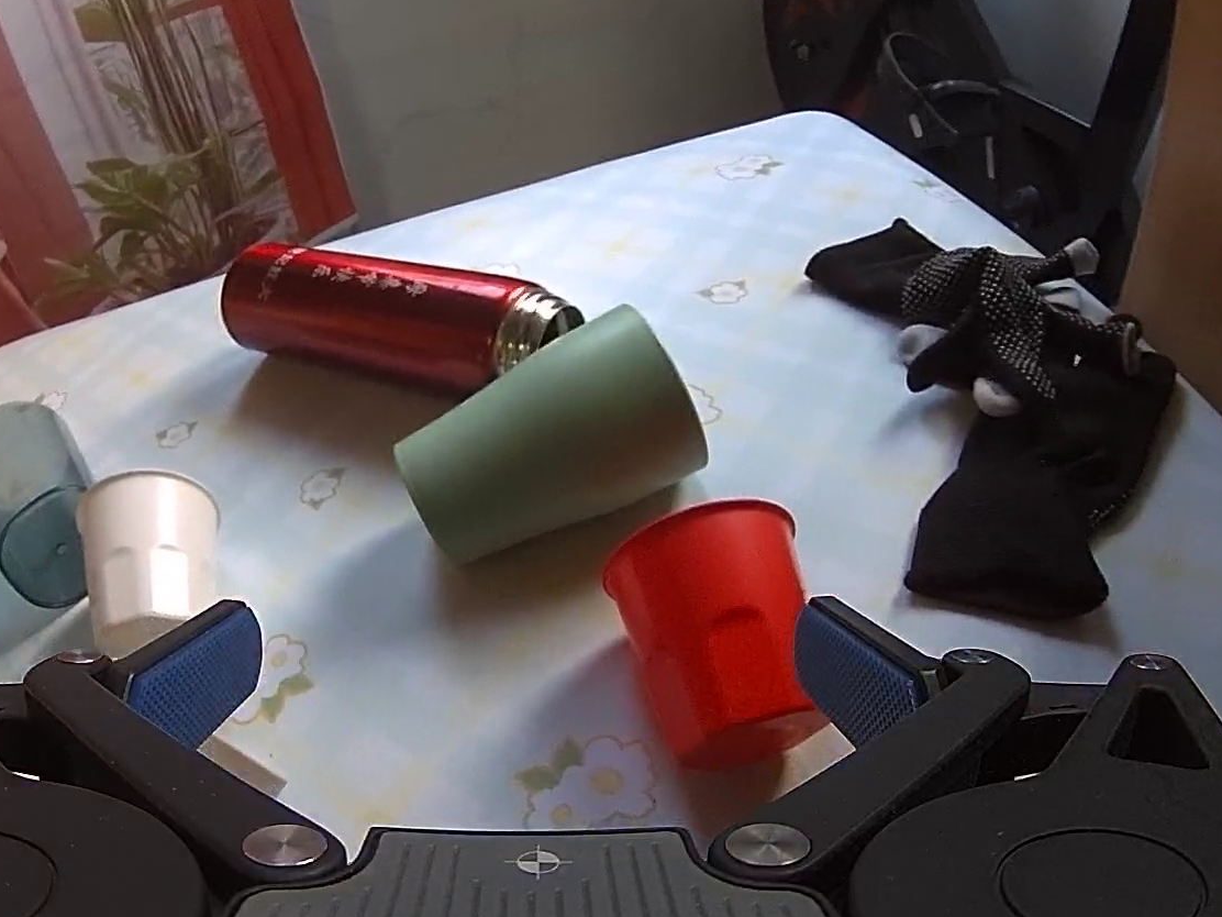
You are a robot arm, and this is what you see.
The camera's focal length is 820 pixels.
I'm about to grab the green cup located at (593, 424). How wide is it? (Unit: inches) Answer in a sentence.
The true width of the green cup located at (593, 424) is 2.4 in.
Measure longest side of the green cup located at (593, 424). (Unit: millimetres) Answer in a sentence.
Measured end to end, the green cup located at (593, 424) is approximately 104 mm.
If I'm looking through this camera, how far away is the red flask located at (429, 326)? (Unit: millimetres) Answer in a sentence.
The red flask located at (429, 326) sits 368 mm from the camera.
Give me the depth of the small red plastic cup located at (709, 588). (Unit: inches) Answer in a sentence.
Measured from the camera, the small red plastic cup located at (709, 588) is 9.0 in away.
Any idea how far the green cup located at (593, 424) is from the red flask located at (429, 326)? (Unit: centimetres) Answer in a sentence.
The red flask located at (429, 326) lies at a distance from the green cup located at (593, 424) of about 11.4 cm.
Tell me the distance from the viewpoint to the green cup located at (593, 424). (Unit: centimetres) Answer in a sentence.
Relative to the camera, the green cup located at (593, 424) sits at a depth of 28.7 cm.
